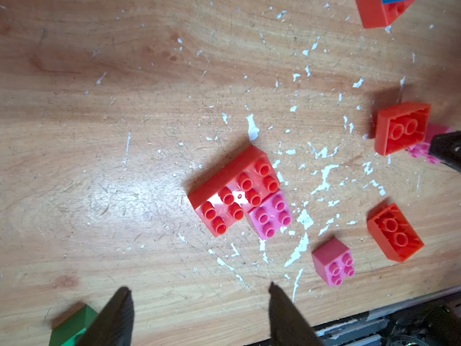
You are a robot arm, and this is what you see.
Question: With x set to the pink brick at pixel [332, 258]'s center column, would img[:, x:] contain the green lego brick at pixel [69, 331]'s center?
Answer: no

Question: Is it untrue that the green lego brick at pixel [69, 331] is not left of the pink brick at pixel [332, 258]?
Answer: yes

